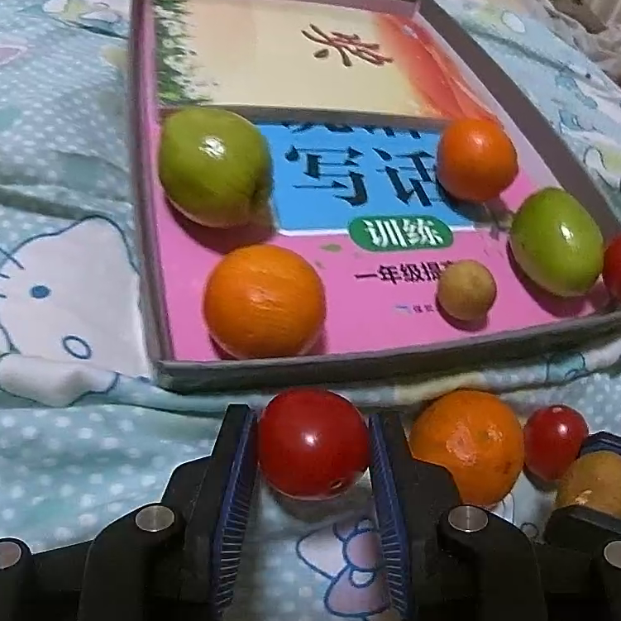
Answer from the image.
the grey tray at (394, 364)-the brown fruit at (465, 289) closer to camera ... the grey tray
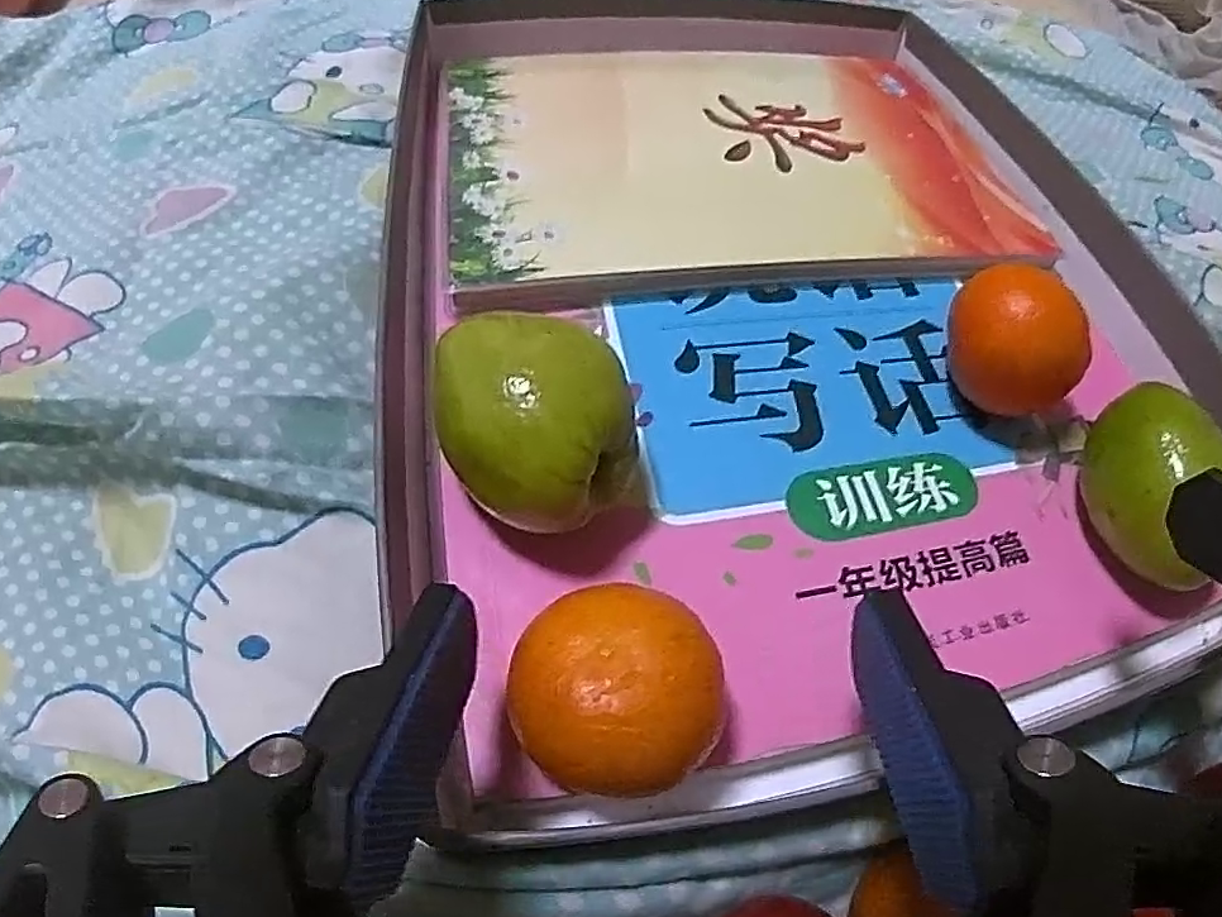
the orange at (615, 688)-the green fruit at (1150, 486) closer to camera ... the orange
